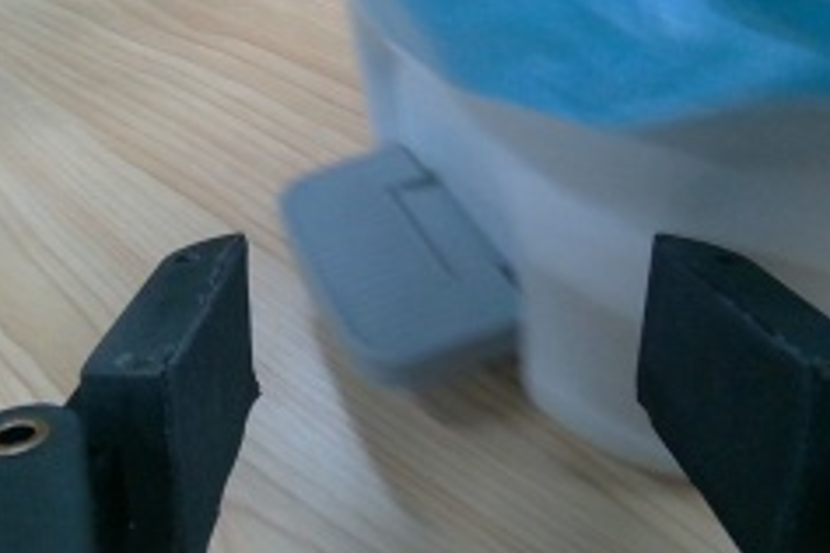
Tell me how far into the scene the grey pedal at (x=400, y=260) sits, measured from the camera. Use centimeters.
17.4 centimeters

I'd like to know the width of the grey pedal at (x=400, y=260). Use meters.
0.041 meters

